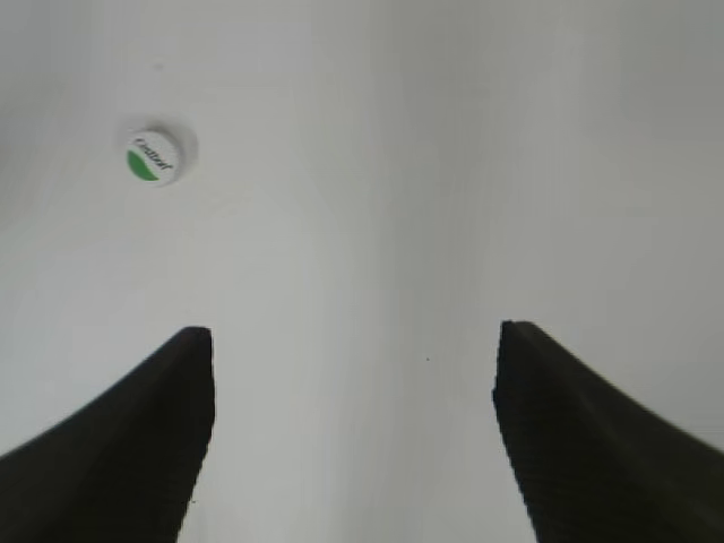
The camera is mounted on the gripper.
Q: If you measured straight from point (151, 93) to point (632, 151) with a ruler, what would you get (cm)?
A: 26.9 cm
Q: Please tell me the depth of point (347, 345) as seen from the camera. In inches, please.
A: 13.2 in
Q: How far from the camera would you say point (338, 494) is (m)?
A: 0.354 m
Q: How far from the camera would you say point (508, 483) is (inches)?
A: 14.0 in
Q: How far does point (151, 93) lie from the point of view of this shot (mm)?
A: 303 mm
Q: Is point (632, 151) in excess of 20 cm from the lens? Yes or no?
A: Yes
